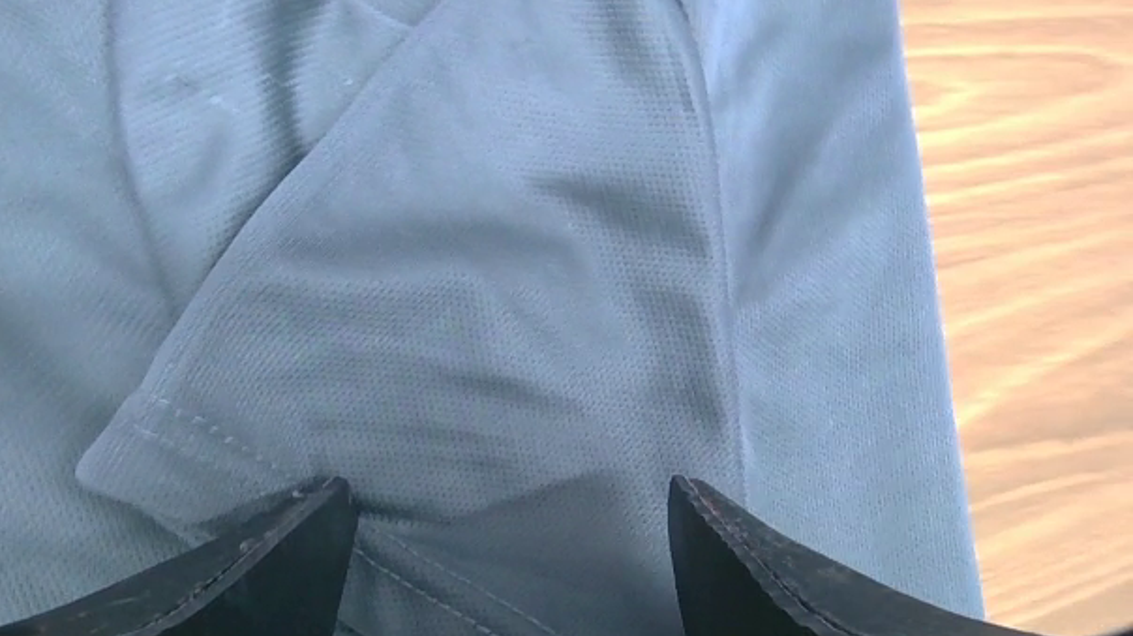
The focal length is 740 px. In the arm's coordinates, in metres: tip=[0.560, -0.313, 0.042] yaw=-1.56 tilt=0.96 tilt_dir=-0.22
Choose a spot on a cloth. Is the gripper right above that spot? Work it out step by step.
Cloth: pixel (505, 241)
Where the gripper would land: (507, 491)
Gap right in the image ~ 0.001 m
Gap up in the image ~ 0.051 m
Image right, in the arm's axes = (cos(yaw), sin(yaw)) = (cos(-1.56), sin(-1.56)) = (0.011, -1.000)
Image up, in the arm's axes = (-sin(yaw), cos(yaw)) = (1.000, 0.011)
Move = gap right * image right + gap up * image up = 0.001 * (0.011, -1.000) + 0.051 * (1.000, 0.011) = (0.051, 0.000) m
Goal = tip + move = (0.560, -0.313) + (0.051, 0.000) = (0.611, -0.313) m
Length of the move = sqrt(0.051**2 + 0.000**2) = 0.051 m
Lined up (within 0.02 m)? 0.051 >= 0.02, so no
